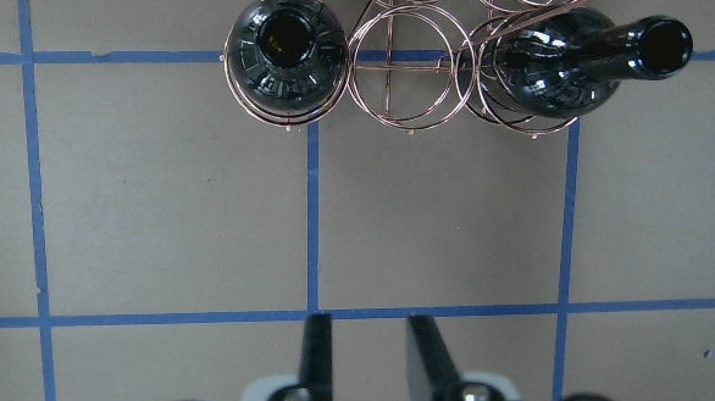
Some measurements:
The fingertips would draw even with the bottle near (556, 68) after a forward move of 17.6 centimeters.
Compared with the jaws, the bottle near (556, 68) is off to the right.
